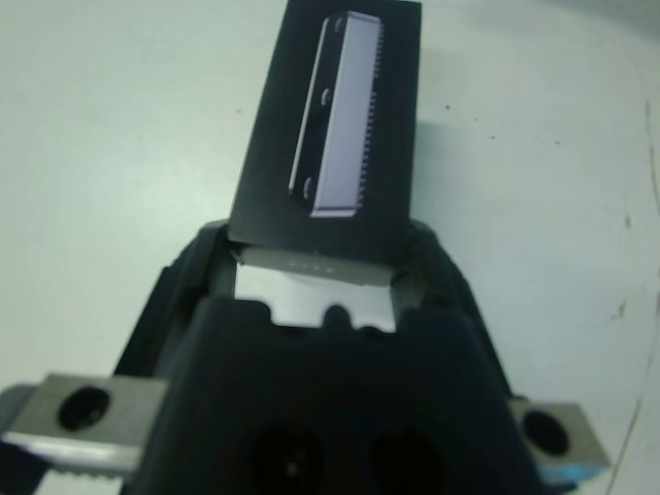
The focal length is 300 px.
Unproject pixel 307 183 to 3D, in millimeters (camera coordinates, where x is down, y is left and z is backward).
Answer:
(-21, 2, -98)

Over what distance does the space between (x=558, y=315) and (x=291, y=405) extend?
0.608 feet

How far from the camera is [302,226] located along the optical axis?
95 millimetres

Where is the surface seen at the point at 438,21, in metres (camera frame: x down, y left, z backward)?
(-0.147, -0.080, -0.193)

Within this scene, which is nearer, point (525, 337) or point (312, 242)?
point (312, 242)

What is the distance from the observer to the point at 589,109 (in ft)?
0.589

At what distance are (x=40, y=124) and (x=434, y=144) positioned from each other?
0.263m

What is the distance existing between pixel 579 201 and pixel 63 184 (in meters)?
0.319

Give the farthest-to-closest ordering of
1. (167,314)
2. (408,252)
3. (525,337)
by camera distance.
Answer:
(525,337), (408,252), (167,314)

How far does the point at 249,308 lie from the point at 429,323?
0.114 feet

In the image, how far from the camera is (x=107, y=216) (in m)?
0.192

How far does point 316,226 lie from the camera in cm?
9.5

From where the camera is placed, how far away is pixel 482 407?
4.6cm

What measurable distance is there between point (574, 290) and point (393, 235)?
0.144m

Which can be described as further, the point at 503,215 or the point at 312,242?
the point at 503,215

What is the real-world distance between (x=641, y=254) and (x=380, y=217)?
0.181 m

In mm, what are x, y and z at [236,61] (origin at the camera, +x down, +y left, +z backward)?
(-124, 51, -200)

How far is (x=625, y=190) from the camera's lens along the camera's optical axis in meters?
0.172

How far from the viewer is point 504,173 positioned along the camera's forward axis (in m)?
0.179

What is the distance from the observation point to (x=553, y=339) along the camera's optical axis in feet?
0.543

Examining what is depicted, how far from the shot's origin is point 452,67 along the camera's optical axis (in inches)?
7.43

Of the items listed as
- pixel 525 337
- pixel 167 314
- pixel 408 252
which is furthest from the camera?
pixel 525 337

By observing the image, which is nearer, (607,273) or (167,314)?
(167,314)
